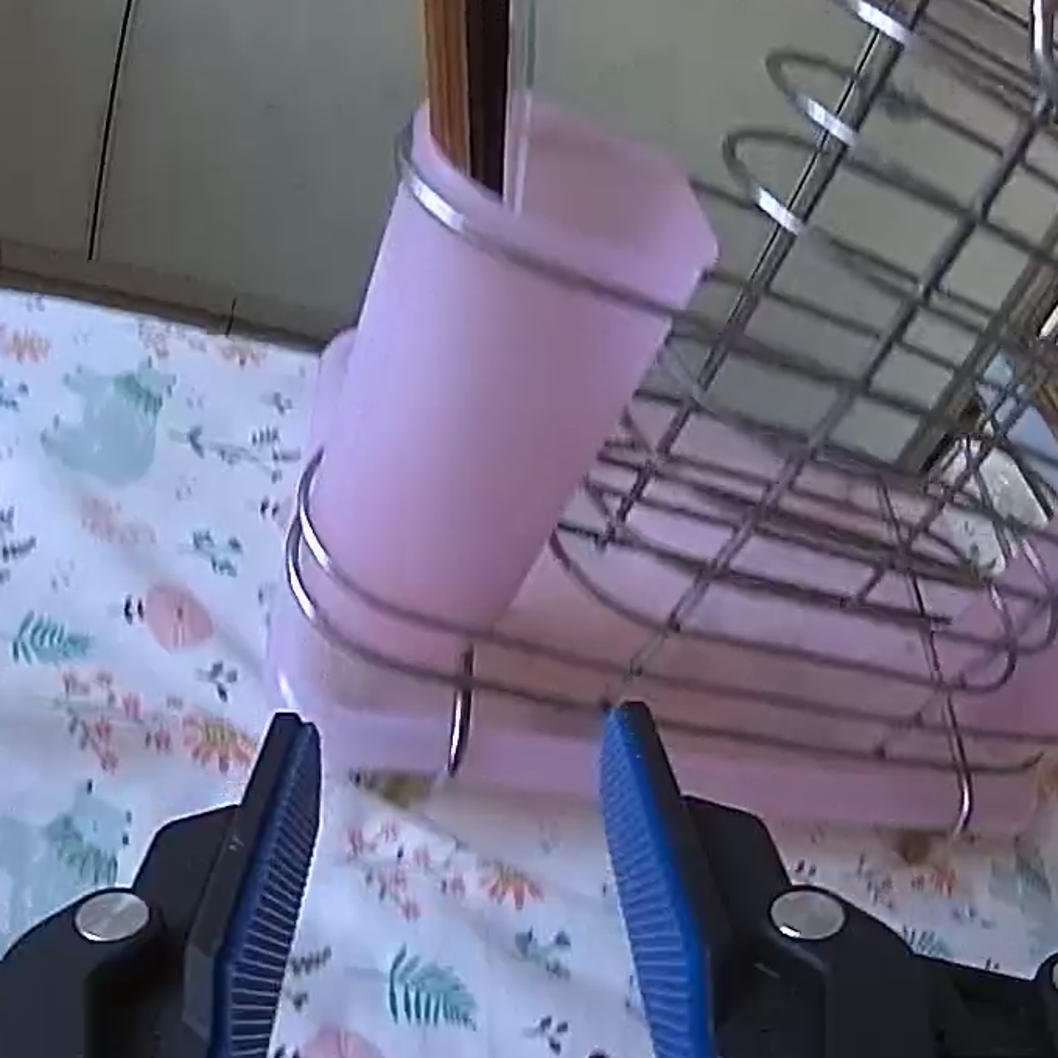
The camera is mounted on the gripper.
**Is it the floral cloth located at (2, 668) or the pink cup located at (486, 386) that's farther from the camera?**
The floral cloth

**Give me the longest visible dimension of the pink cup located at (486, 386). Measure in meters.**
Approx. 0.131 metres

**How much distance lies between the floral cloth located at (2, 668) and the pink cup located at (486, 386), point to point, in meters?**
Approx. 0.155 metres

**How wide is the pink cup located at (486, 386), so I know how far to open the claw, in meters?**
Approx. 0.054 metres

